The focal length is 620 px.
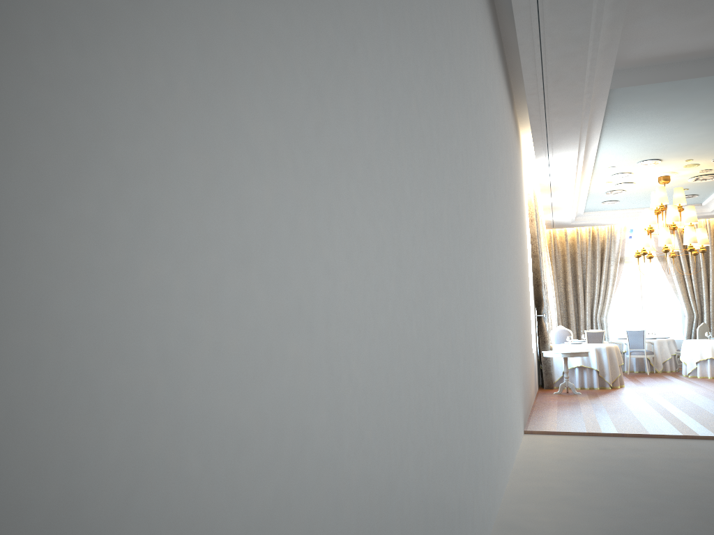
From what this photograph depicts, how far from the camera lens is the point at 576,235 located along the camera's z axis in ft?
59.0

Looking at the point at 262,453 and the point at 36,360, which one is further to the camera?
the point at 262,453

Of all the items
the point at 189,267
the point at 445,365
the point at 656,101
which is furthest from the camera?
the point at 656,101

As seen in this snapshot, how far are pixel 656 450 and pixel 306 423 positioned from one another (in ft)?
20.1

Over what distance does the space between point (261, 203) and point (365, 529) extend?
89 cm

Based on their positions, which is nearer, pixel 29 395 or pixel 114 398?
pixel 29 395

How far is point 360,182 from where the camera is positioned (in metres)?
1.60

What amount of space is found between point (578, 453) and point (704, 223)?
13.6 metres

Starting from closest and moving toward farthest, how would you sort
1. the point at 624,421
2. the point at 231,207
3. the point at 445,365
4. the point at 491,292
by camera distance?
the point at 231,207, the point at 445,365, the point at 491,292, the point at 624,421

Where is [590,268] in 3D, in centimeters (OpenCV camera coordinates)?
(672, 3, 1776)

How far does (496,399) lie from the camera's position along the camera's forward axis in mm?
4569

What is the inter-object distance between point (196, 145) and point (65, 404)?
1.33 feet

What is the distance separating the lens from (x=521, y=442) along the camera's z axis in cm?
680

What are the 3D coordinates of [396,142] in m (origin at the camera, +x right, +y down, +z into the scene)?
(0.13, -0.40, 2.00)

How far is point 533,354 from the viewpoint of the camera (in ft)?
35.1

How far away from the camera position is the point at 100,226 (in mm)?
679

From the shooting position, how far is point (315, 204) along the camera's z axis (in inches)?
51.0

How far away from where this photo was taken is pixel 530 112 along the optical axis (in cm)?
821

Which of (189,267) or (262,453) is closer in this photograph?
(189,267)

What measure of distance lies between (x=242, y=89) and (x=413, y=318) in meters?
1.25

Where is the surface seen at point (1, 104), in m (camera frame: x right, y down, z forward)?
(-0.32, -0.15, 0.56)

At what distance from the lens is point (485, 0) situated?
5385mm

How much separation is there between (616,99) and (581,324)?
10351mm
